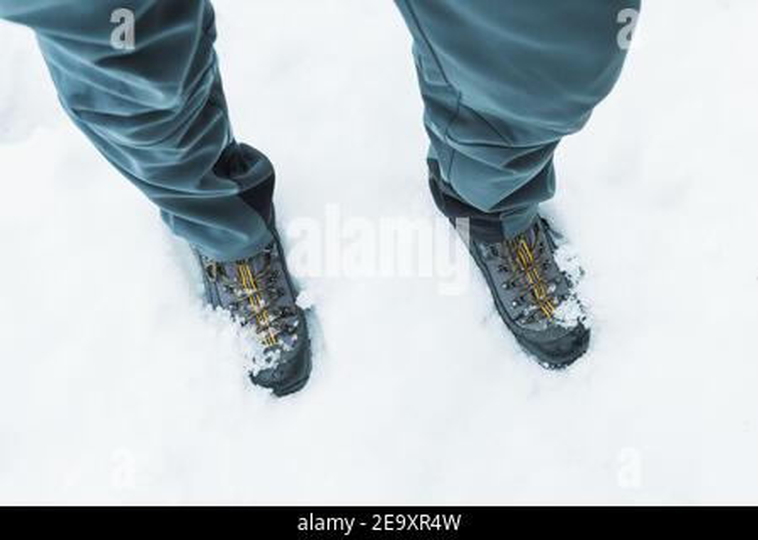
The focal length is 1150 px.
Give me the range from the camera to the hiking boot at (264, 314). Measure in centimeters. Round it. approx. 145 centimeters
